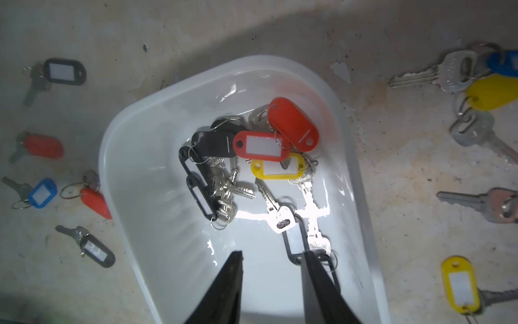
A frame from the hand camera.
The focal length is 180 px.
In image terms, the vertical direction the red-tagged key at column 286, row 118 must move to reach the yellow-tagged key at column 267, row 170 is down.
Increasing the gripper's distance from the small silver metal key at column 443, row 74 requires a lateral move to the left.
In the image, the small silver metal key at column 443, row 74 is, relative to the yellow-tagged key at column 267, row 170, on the right.
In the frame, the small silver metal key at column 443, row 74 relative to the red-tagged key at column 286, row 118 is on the right.
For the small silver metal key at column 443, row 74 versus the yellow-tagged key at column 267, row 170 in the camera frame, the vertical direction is up.
